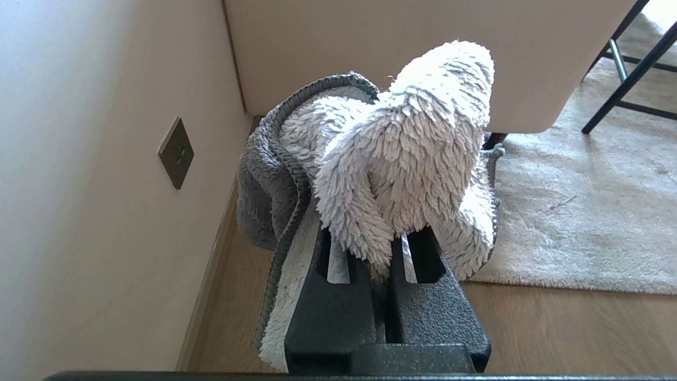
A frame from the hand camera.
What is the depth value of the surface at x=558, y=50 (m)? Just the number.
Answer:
0.755
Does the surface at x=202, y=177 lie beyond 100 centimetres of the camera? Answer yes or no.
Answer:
No
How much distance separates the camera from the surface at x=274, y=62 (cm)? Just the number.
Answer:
80.2
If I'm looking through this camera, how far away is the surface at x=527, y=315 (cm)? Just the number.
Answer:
77.7
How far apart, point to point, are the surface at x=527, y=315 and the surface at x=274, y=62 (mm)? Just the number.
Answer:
817
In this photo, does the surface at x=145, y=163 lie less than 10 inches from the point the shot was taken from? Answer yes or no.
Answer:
No
